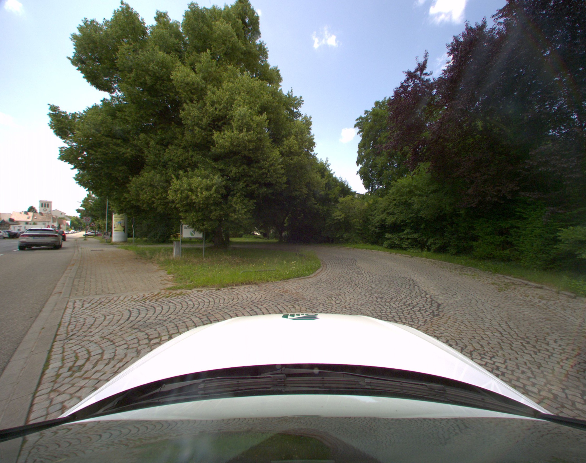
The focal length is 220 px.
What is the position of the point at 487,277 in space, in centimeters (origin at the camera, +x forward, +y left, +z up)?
(738, -643, -156)

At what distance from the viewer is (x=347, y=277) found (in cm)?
733

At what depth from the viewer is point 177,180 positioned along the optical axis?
9.50m

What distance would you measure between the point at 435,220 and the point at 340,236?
9.65m

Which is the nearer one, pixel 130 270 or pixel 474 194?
pixel 130 270

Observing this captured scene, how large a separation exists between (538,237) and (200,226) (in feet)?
41.7

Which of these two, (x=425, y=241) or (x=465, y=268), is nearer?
(x=465, y=268)

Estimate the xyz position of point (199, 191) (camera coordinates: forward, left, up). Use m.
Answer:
(8.84, 3.93, 1.53)

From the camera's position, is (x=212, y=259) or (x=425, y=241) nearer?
(x=212, y=259)

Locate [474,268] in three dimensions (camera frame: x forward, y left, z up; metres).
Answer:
(9.07, -7.35, -1.57)

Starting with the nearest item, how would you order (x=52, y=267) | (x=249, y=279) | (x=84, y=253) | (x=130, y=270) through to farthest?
1. (x=249, y=279)
2. (x=130, y=270)
3. (x=52, y=267)
4. (x=84, y=253)

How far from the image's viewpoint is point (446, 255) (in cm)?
1205

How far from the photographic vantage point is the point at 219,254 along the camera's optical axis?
11.3 m

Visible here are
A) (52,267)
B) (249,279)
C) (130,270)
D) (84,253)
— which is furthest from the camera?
(84,253)

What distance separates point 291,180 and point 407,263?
748 centimetres

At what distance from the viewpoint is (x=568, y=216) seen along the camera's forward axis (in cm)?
689

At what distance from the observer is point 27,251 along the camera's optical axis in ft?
46.7

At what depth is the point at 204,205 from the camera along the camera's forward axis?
31.1 ft

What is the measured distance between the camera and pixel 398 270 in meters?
8.61

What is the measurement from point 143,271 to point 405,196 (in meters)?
14.2

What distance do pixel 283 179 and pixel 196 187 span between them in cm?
406

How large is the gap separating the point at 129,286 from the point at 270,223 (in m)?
20.7

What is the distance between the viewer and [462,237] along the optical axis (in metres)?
12.1
